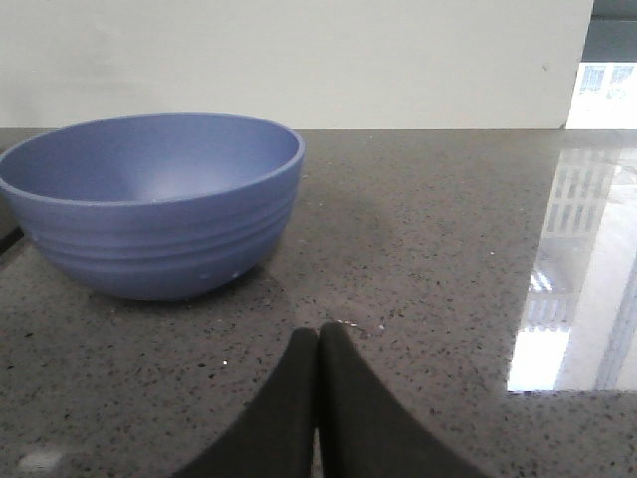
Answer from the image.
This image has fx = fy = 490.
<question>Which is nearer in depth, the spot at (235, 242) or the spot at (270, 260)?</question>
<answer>The spot at (235, 242).</answer>
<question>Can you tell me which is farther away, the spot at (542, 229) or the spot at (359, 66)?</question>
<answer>The spot at (359, 66).</answer>
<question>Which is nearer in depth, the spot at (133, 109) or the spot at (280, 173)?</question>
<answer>The spot at (280, 173).</answer>
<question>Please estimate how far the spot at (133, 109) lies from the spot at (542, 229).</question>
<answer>About 44.3 cm.</answer>
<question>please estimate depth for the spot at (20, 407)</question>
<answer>About 19.4 cm.</answer>
